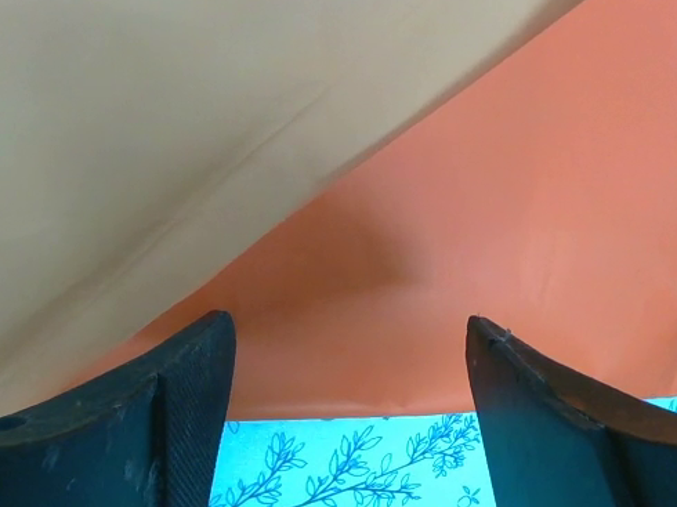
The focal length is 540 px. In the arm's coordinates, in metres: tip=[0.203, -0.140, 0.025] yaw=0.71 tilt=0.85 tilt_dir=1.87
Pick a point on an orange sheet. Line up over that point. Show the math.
Orange sheet: pixel (583, 201)
Spot straight below the gripper: (325, 313)
Error right in the image ≈ 0.099 m
Error up in the image ≈ 0.034 m
Image right, in the arm's axes = (cos(yaw), sin(yaw)) = (cos(0.71), sin(0.71)) = (0.758, 0.652)
Image up, in the arm's axes = (-sin(yaw), cos(yaw)) = (-0.652, 0.758)
Move = error right * image right + error up * image up = 0.099 * (0.758, 0.652) + 0.034 * (-0.652, 0.758) = (0.053, 0.090) m
New position = tip + move = (0.203, -0.140) + (0.053, 0.090) = (0.256, -0.050) m
Distance to move = sqrt(0.053^2 + 0.090^2) = 0.104 m
Lined up to begin with (within 0.02 m)? 0.104 >= 0.02, so no
